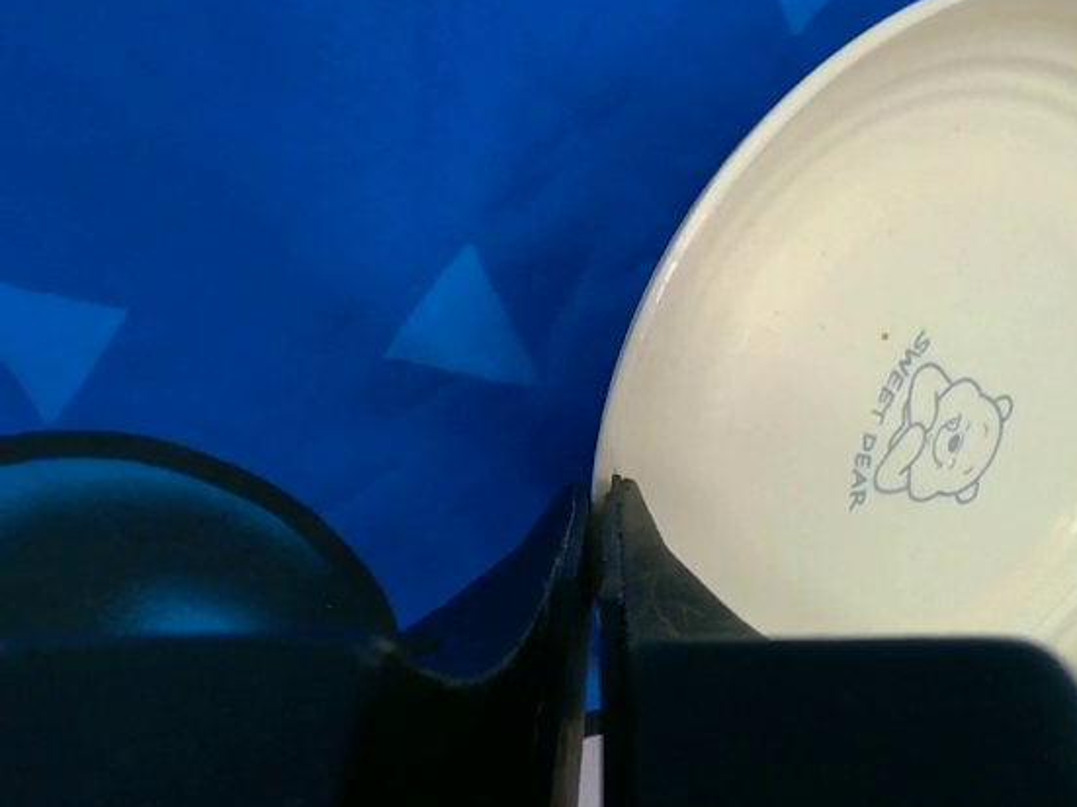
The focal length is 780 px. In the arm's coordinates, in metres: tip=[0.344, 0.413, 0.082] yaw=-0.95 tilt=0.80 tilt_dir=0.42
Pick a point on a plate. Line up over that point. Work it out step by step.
Plate: at (931, 387)
Where the gripper would land: (602, 494)
Gap right in the picture: about 0.088 m
Gap up in the picture: about 0.016 m
Picture right, in the arm's axes = (cos(yaw), sin(yaw)) = (cos(-0.95), sin(-0.95)) = (0.582, -0.813)
Picture up, in the arm's axes = (-sin(yaw), cos(yaw)) = (0.813, 0.582)
Move = gap right * picture right + gap up * picture up = 0.088 * (0.582, -0.813) + 0.016 * (0.813, 0.582) = (0.064, -0.062) m
New position = tip + move = (0.344, 0.413) + (0.064, -0.062) = (0.408, 0.351) m
Distance to move = sqrt(0.064^2 + (-0.062)^2) = 0.089 m
Already lined up (within 0.02 m)? 0.089 >= 0.02, so no
